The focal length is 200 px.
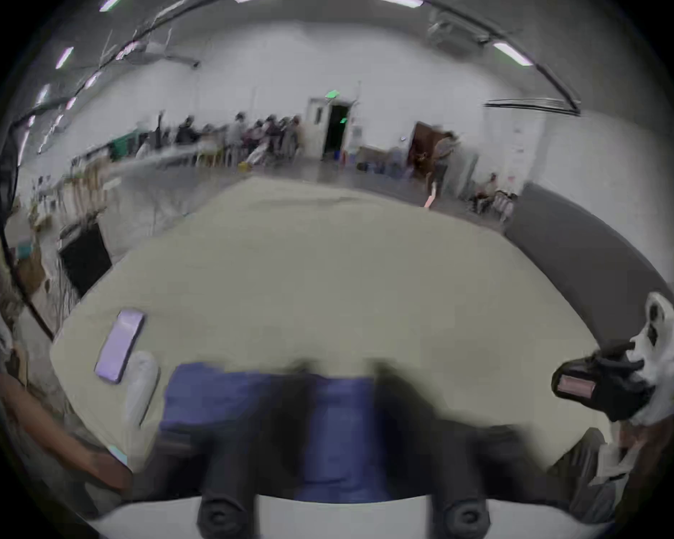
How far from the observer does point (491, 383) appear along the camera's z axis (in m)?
0.32

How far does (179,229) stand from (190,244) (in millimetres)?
149

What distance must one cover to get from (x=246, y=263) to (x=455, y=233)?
1.08 m

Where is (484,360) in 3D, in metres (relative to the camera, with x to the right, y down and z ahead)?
(0.347, 0.213, 0.368)

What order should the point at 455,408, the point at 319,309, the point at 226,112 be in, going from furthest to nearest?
the point at 226,112
the point at 319,309
the point at 455,408

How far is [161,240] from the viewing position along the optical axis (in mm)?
534

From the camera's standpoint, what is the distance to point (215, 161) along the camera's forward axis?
3854mm

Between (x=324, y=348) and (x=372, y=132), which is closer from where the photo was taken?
(x=324, y=348)

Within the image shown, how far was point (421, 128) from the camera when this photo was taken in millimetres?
5365

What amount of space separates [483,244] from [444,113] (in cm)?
681.1

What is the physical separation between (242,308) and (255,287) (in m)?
0.07

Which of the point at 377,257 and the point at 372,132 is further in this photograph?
the point at 372,132

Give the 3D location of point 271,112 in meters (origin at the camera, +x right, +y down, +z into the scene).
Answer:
(-2.168, -5.138, 5.186)

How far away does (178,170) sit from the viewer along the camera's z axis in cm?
358.8

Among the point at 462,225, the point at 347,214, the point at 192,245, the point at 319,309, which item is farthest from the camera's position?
the point at 462,225

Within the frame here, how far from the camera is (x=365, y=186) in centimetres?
407.8

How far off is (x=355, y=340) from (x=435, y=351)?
0.587ft

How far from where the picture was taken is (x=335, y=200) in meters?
1.07

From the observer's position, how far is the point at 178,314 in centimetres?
34.8

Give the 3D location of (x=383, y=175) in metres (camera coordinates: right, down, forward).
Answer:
(1.419, -2.865, 5.711)

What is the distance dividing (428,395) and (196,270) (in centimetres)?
60.7

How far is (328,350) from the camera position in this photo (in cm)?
36.0

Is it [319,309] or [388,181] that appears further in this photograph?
[388,181]
